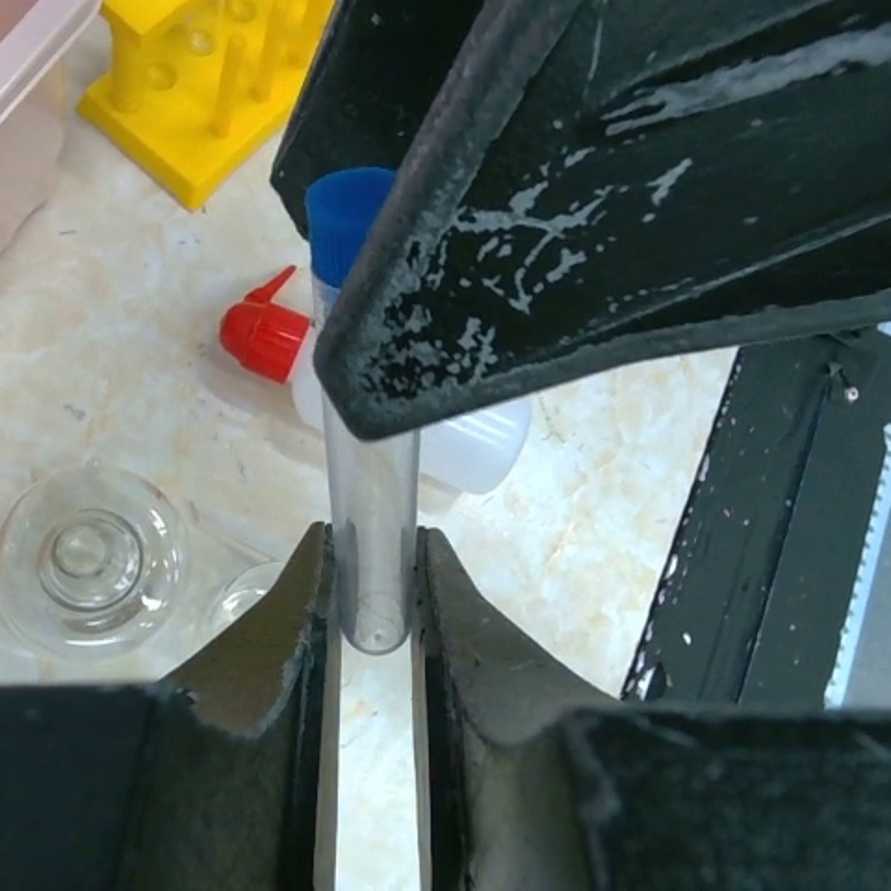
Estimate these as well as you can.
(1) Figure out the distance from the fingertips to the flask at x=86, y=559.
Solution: 23.0 centimeters
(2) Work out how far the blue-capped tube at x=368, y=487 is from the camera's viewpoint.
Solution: 10.9 centimeters
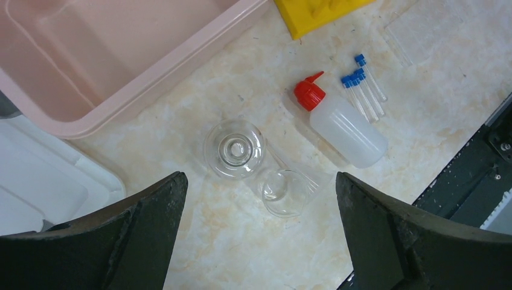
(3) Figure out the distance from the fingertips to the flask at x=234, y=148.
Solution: 15.1 centimeters
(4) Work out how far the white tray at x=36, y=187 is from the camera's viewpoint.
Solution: 32.3 centimeters
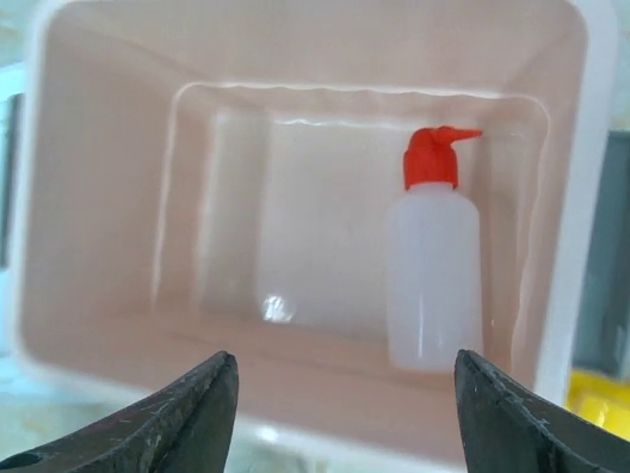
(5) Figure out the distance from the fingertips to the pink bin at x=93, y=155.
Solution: 24.5 centimeters
